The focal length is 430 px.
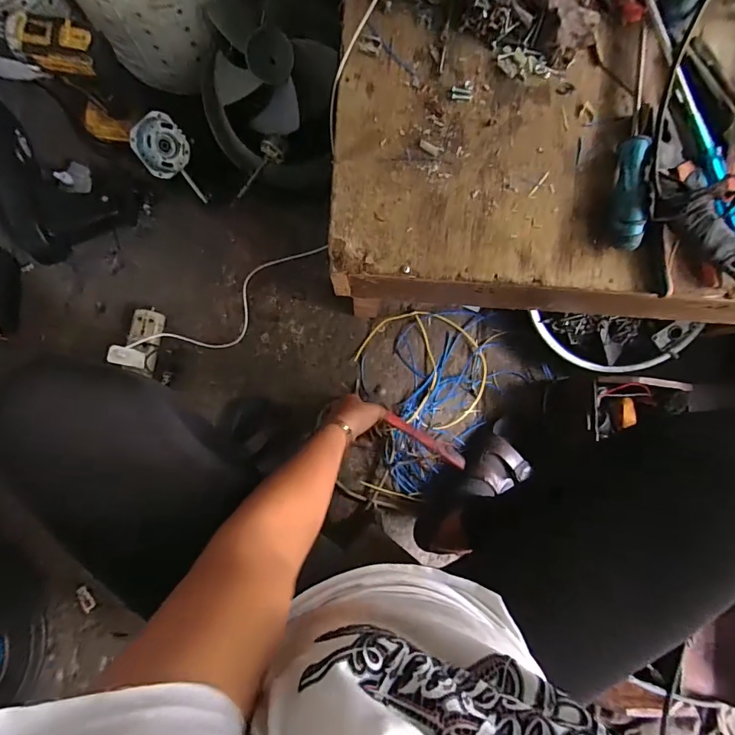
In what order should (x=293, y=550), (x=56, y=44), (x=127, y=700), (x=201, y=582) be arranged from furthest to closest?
(x=56, y=44) → (x=293, y=550) → (x=201, y=582) → (x=127, y=700)

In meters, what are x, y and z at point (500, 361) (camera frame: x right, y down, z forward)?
(0.231, -0.010, 0.756)

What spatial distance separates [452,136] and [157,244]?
560mm

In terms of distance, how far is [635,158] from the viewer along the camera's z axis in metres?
0.428

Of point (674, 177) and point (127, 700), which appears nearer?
point (127, 700)

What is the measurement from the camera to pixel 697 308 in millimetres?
489

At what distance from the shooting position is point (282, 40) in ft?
1.977

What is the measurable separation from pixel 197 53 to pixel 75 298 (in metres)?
0.445

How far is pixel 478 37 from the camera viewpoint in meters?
0.454

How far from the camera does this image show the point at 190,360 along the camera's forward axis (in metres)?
0.740

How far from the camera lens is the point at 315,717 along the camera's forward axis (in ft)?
0.681

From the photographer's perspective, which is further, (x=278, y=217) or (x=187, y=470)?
(x=278, y=217)

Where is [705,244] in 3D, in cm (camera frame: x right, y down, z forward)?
(31.7, -11.5, 40.7)

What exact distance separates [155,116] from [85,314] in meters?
0.348

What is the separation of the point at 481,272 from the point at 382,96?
210 millimetres

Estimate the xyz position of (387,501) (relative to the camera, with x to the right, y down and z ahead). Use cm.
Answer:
(3.4, 23.2, 75.2)

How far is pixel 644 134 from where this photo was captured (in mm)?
432

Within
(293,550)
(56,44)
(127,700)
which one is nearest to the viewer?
(127,700)

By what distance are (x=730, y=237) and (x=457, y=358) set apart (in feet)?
1.365

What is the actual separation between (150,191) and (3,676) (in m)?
0.801

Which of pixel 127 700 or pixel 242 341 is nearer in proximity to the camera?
pixel 127 700

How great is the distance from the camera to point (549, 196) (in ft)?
1.472

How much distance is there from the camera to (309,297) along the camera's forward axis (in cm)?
77.4
